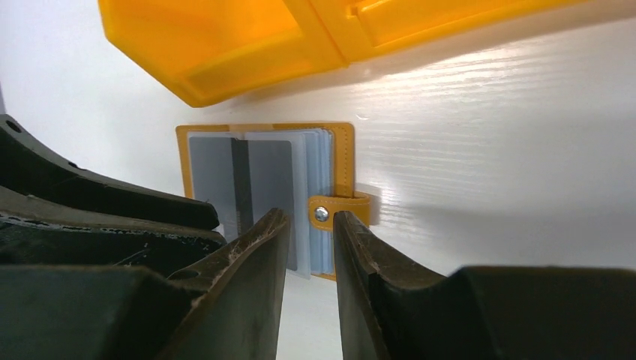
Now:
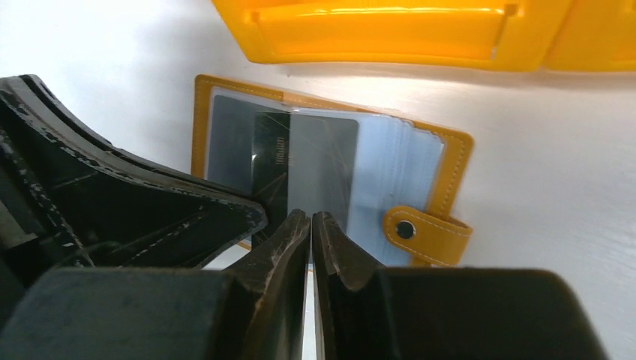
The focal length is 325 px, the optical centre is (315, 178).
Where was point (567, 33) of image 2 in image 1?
[334, 38]
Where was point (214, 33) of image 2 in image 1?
hidden
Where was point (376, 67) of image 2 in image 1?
[279, 92]
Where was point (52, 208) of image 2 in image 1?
moved
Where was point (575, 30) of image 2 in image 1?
[337, 35]
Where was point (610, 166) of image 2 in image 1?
[446, 122]
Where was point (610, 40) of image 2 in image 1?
[360, 36]
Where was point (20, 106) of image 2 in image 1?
moved
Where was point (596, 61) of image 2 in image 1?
[364, 50]
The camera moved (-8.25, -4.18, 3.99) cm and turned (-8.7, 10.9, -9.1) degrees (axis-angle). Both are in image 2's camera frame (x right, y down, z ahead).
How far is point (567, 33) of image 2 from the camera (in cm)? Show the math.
Match in image 1: (334, 38)
Lens distortion: small
Corrected for the turn = (334, 38) rotated by (8.7, -10.9, 9.1) degrees = (299, -25)
Shift in x = 299 - 567 = -268 px
Pixels from centre = 299 - 315 = -16 px
Depth = (focal length * move right - pixels from centre * move ahead) / shift = (325 * (-8.25) - (-16) * 3.99) / (-268) = (-2681.25 - (-63.84)) / (-268) = -2617.41 / (-268) = 9.8 cm
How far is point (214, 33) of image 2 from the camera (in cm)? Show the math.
Match in image 1: hidden, so can't triangulate
Depth by eye ~ 19.1 cm
